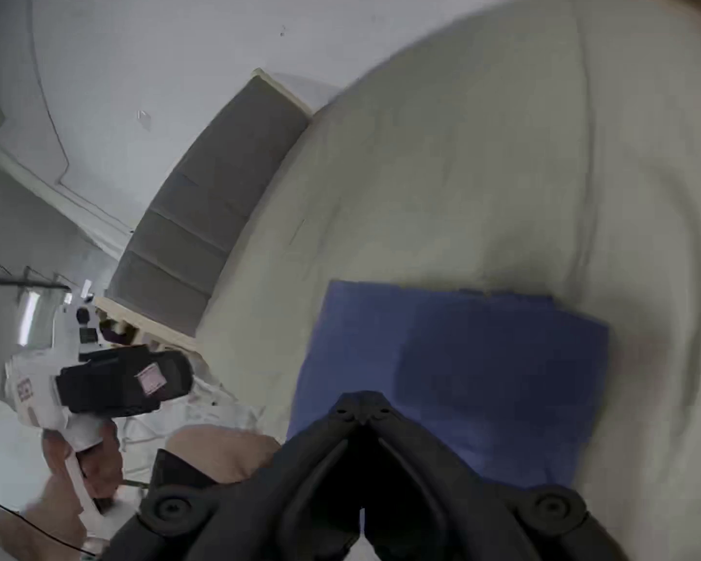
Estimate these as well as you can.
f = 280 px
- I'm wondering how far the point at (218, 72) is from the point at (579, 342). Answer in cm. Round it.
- 168 centimeters
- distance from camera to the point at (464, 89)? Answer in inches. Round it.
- 13 inches
